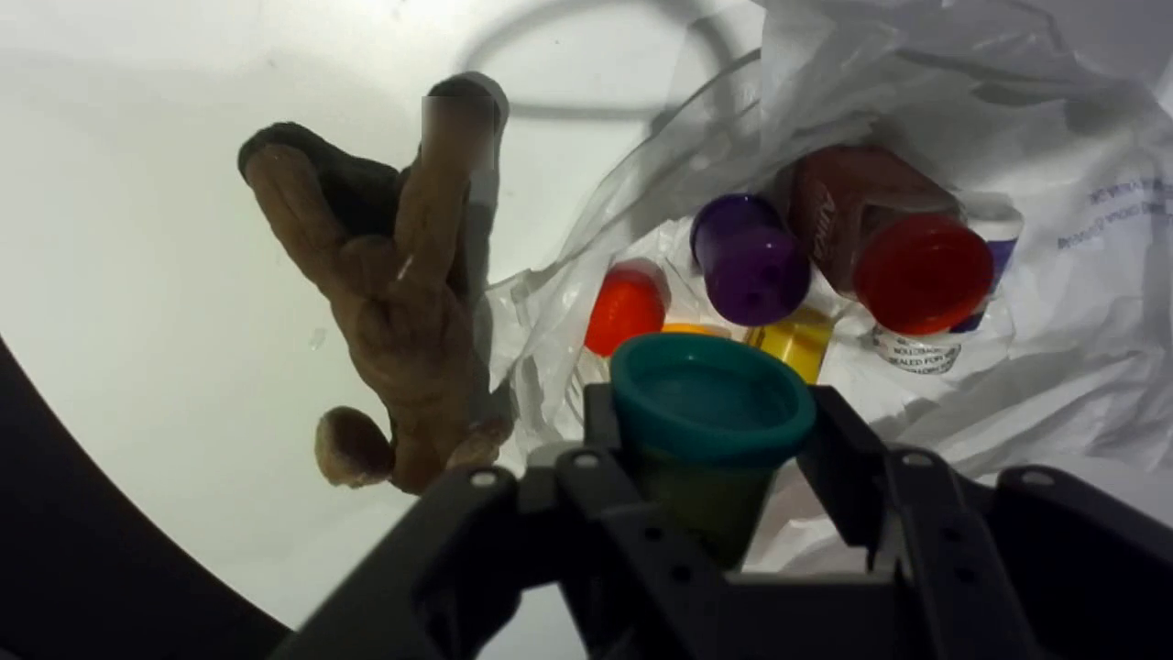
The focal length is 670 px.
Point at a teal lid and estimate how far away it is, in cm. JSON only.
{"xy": [715, 404], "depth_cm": 15.9}
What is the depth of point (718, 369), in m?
0.175
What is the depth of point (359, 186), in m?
0.305
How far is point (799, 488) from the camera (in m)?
0.386
